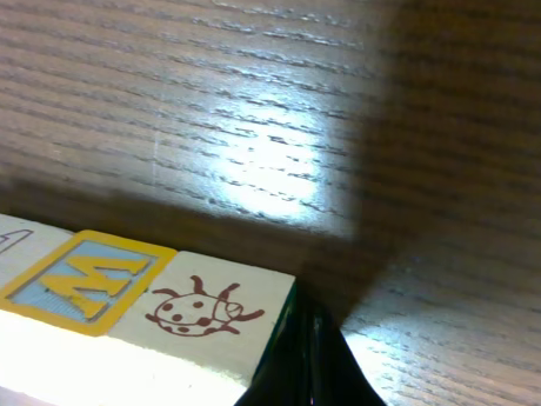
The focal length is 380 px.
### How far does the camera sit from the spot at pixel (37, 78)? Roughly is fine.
It's 9 cm away.

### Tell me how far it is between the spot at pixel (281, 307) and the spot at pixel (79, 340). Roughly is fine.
Roughly 4 cm in a straight line.

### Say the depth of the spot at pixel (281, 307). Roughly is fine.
8 cm from the camera.

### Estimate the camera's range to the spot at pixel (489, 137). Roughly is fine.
I'd say 6 cm.

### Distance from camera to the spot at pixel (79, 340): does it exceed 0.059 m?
Yes

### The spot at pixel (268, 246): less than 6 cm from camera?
No

